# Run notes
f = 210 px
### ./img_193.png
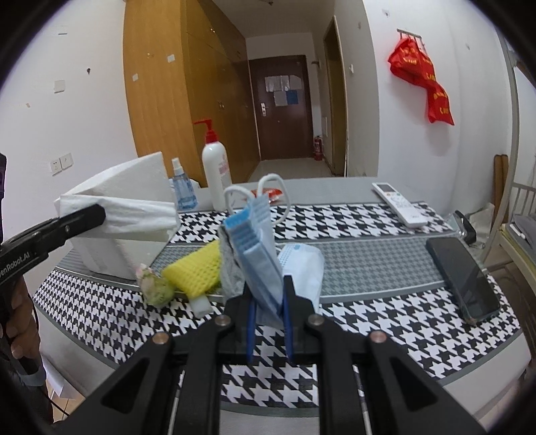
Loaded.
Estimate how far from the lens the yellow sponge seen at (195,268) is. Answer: 24.9 cm
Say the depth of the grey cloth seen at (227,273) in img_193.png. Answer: 21.0 cm
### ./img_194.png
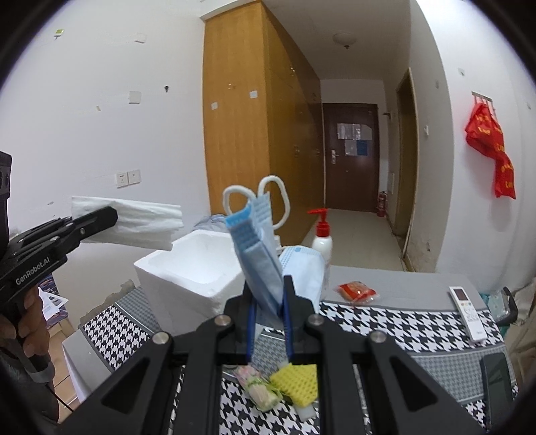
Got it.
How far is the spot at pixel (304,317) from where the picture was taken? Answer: 8.3 cm
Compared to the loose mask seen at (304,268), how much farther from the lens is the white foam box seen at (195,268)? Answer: 22.9 cm
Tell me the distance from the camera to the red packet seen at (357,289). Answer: 40.3 cm
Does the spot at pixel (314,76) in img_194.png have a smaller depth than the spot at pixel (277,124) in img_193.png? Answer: yes
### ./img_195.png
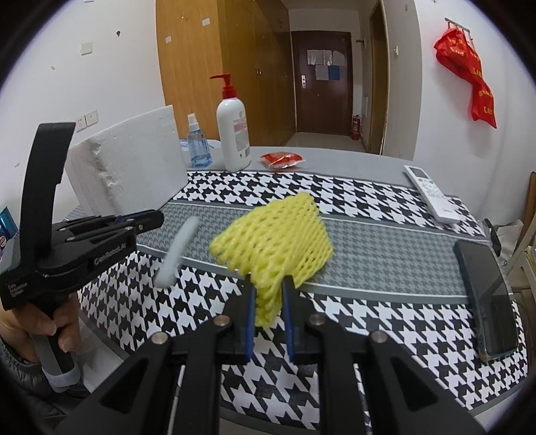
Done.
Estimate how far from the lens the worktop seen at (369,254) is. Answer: 20.1 cm
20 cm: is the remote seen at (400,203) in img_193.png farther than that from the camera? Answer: yes
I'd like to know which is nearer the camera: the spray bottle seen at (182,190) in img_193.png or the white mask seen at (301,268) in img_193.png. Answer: the white mask
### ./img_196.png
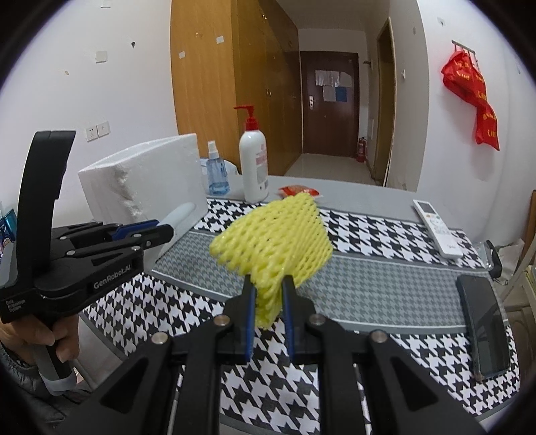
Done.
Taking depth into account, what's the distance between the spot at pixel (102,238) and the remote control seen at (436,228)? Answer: 47.8 cm
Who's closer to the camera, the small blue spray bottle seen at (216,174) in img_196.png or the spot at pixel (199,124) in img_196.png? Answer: the small blue spray bottle seen at (216,174) in img_196.png
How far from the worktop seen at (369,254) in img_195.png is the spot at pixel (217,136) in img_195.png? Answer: 150.1 cm
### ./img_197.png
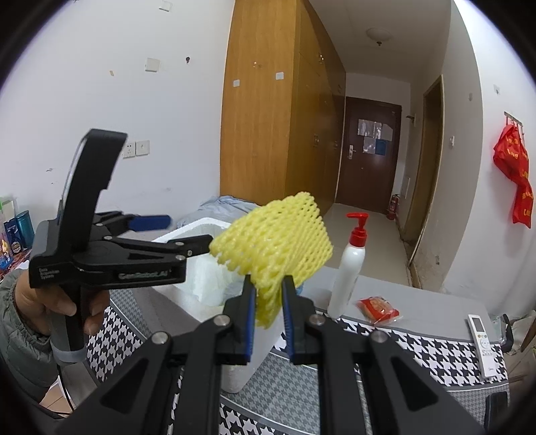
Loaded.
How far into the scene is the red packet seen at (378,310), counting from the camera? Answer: 32.9 cm
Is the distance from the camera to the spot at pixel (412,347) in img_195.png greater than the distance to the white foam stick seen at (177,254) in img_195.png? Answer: no
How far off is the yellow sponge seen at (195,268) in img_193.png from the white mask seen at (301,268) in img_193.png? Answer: 15.4 cm
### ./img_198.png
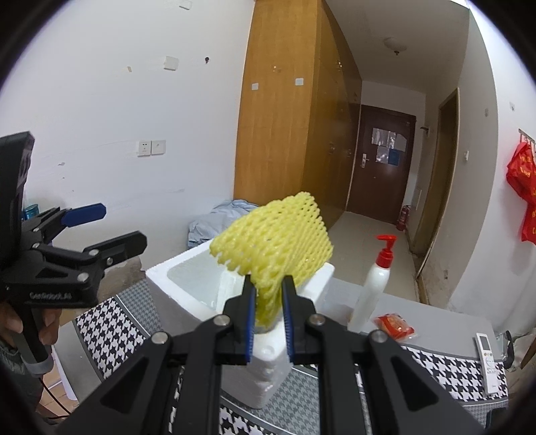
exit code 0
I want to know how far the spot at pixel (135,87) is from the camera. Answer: 70.1 cm
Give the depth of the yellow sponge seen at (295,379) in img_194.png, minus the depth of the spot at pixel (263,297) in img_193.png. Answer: 13.2 cm
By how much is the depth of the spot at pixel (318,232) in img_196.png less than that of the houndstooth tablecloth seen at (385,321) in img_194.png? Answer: 16.9 cm
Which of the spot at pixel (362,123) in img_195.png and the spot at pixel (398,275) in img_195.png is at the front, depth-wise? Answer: the spot at pixel (398,275) in img_195.png
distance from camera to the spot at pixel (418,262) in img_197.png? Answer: 156.0 cm
